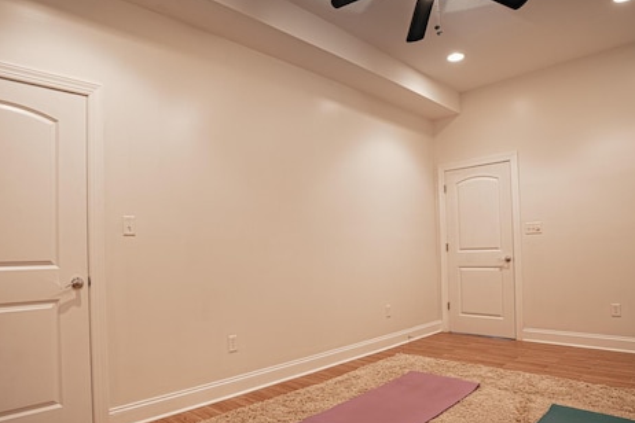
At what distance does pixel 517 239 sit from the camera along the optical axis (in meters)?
4.86

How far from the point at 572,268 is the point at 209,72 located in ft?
13.3

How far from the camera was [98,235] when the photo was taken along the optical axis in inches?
100

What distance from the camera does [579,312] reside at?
4.40m

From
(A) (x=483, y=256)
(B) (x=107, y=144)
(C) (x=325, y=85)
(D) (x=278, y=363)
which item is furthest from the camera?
(A) (x=483, y=256)

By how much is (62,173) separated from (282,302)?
6.17 feet

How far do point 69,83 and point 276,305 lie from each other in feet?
7.00

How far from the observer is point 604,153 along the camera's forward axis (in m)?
4.38

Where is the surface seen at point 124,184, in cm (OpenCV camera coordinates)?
(-123, -16, 271)

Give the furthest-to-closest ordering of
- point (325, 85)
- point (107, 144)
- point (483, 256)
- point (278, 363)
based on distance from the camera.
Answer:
point (483, 256), point (325, 85), point (278, 363), point (107, 144)

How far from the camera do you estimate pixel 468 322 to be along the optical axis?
17.0ft

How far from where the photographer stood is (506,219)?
16.3 feet

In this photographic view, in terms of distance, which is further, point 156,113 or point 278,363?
point 278,363

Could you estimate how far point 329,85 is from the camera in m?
4.23

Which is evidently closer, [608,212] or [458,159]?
[608,212]

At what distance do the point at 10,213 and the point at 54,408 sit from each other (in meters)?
1.11

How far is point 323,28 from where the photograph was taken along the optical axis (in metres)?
3.66

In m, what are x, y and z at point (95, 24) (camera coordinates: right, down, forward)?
(-1.38, -1.15, 2.70)

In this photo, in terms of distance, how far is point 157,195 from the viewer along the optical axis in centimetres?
285

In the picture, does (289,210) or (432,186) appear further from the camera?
(432,186)

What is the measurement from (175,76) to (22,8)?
902 mm

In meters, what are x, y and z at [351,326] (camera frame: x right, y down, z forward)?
(0.33, 1.15, 4.15)

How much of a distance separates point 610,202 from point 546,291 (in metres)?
1.11
